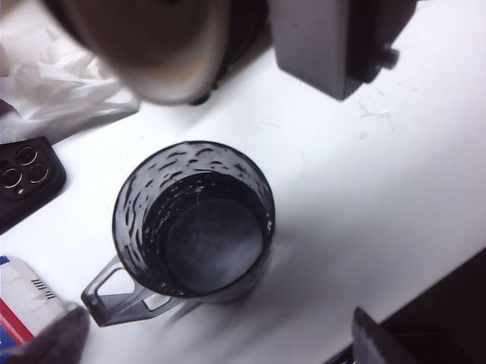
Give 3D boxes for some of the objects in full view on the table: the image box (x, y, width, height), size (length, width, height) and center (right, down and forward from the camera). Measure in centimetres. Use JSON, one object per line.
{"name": "transparent gray pitcher", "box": [81, 141, 194, 185], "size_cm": [9.4, 7.5, 9.4], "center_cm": [-2.4, 4.1, 20.3]}

